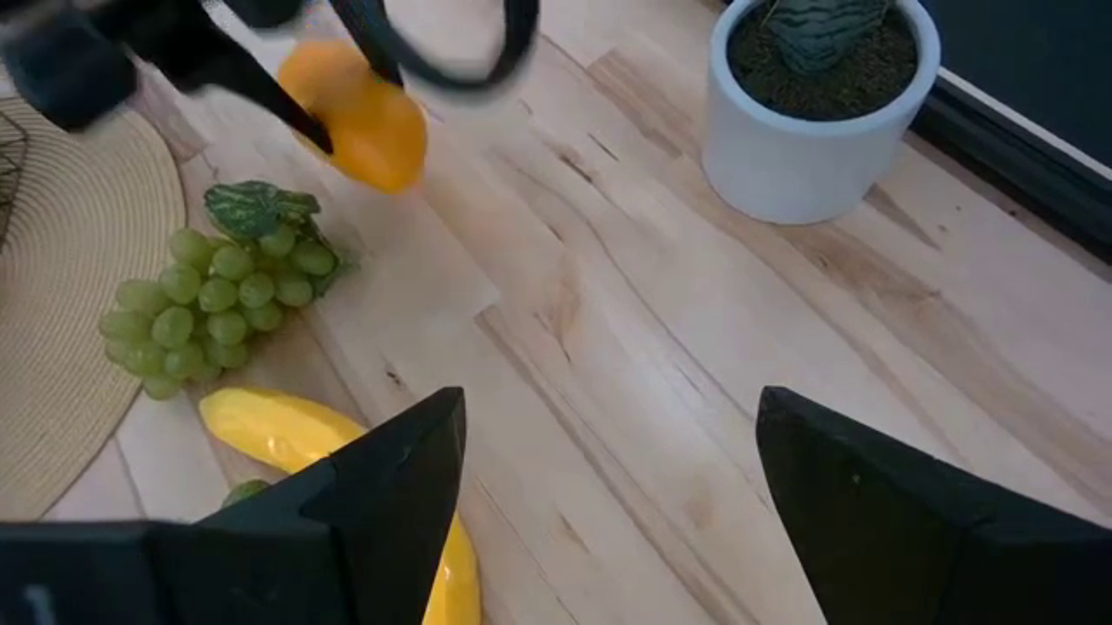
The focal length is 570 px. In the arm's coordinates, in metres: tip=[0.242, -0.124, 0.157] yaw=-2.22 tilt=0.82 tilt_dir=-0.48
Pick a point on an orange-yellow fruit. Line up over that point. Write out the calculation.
Orange-yellow fruit: pixel (365, 110)
Where the gripper would land: (652, 513)
Offset right in the picture ≈ -0.121 m
Offset up in the picture ≈ 0.178 m
Picture right, in the arm's axes = (cos(yaw), sin(yaw)) = (cos(-2.22), sin(-2.22)) = (-0.605, -0.797)
Picture up, in the arm's axes = (-sin(yaw), cos(yaw)) = (0.797, -0.605)
Move = offset right × picture right + offset up × picture up = -0.121 × (-0.605, -0.797) + 0.178 × (0.797, -0.605) = (0.215, -0.011) m
Goal = tip + move = (0.242, -0.124) + (0.215, -0.011) = (0.457, -0.135) m
Distance to move = √(0.215² + (-0.011)²) = 0.215 m
Lined up before the move (within 0.02 m)? 0.215 ≥ 0.02, so no
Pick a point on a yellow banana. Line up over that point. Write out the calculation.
Yellow banana: pixel (287, 431)
Where the gripper would land: (652, 513)
Offset right in the picture ≈ -0.164 m
Offset up in the picture ≈ 0.035 m
Picture right, in the arm's axes = (cos(yaw), sin(yaw)) = (cos(-2.22), sin(-2.22)) = (-0.605, -0.797)
Picture up, in the arm's axes = (-sin(yaw), cos(yaw)) = (0.797, -0.605)
Move = offset right × picture right + offset up × picture up = -0.164 × (-0.605, -0.797) + 0.035 × (0.797, -0.605) = (0.127, 0.110) m
Goal = tip + move = (0.242, -0.124) + (0.127, 0.110) = (0.369, -0.014) m
Distance to move = √(0.127² + 0.110²) = 0.168 m
Lined up before the move (within 0.02 m)? 0.168 ≥ 0.02, so no
